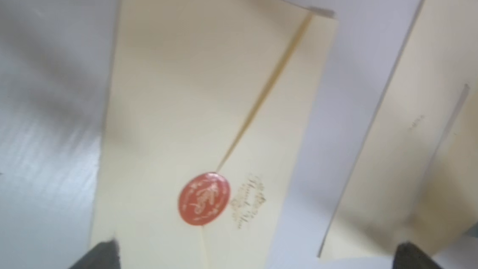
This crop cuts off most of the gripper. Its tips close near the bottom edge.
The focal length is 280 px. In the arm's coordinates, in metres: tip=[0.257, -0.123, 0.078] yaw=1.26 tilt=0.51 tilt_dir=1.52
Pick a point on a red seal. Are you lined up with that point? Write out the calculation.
Red seal: pixel (205, 194)
Going straight down, the gripper lands at: (196, 157)
Gap right in the picture: about 0.004 m
Gap up in the picture: about -0.023 m
Picture right, in the arm's axes = (cos(yaw), sin(yaw)) = (cos(1.26), sin(1.26)) = (0.306, 0.952)
Picture up, in the arm's axes = (-sin(yaw), cos(yaw)) = (-0.952, 0.306)
Move = gap right * picture right + gap up * picture up = 0.004 * (0.306, 0.952) + (-0.023) * (-0.952, 0.306) = (0.023, -0.003) m
Goal = tip + move = (0.257, -0.123) + (0.023, -0.003) = (0.280, -0.126) m
Length of the move = sqrt(0.023^2 + (-0.003)^2) = 0.023 m
Lined up (within 0.02 m)? 0.023 >= 0.02, so no
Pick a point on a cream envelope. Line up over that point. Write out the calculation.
Cream envelope: pixel (219, 56)
Going straight down, the gripper lands at: (196, 157)
Gap right in the picture: about 0.016 m
Gap up in the picture: about 0.050 m
Picture right, in the arm's axes = (cos(yaw), sin(yaw)) = (cos(1.26), sin(1.26)) = (0.306, 0.952)
Picture up, in the arm's axes = (-sin(yaw), cos(yaw)) = (-0.952, 0.306)
Move = gap right * picture right + gap up * picture up = 0.016 * (0.306, 0.952) + 0.050 * (-0.952, 0.306) = (-0.043, 0.031) m
Goal = tip + move = (0.257, -0.123) + (-0.043, 0.031) = (0.214, -0.092) m
Length of the move = sqrt((-0.043)^2 + 0.031^2) = 0.053 m
Lined up before moving (within 0.02 m)? 0.053 >= 0.02, so no
